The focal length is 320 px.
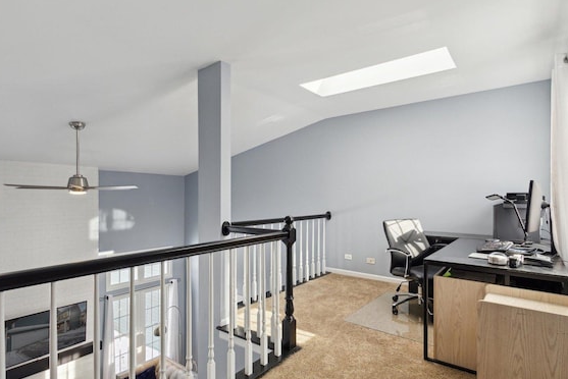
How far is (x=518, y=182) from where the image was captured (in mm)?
3685

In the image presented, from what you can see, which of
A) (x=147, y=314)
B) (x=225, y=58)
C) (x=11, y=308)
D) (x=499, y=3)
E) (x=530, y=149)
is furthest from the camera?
(x=147, y=314)

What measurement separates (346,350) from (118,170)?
5.35 m

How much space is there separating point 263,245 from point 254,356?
1813 millimetres

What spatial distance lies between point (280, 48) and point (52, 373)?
2747 mm

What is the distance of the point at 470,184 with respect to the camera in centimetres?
399

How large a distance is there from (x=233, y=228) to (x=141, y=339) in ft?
11.4

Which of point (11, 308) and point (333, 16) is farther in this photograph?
point (11, 308)

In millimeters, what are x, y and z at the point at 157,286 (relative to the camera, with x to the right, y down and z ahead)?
(-2660, 2061, 6830)

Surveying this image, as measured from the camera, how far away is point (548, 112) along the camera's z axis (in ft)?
11.6

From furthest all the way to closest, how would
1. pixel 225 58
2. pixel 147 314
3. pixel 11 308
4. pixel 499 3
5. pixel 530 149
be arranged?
pixel 147 314
pixel 11 308
pixel 530 149
pixel 225 58
pixel 499 3

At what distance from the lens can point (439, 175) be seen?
4.23 m

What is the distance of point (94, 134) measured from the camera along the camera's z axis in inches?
170

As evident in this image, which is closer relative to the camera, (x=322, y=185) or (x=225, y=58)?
(x=225, y=58)

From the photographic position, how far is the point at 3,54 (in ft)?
8.28

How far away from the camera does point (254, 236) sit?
217 centimetres

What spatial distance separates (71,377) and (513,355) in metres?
6.24

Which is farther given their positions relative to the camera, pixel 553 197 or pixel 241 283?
pixel 241 283

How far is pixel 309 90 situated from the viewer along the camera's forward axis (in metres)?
4.06

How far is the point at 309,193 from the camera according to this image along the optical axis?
543 cm

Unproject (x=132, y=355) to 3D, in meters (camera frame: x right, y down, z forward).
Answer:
(-0.69, 0.76, 1.47)

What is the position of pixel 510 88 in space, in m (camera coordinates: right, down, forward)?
(2.70, -1.21, 3.76)

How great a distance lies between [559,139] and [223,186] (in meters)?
2.70
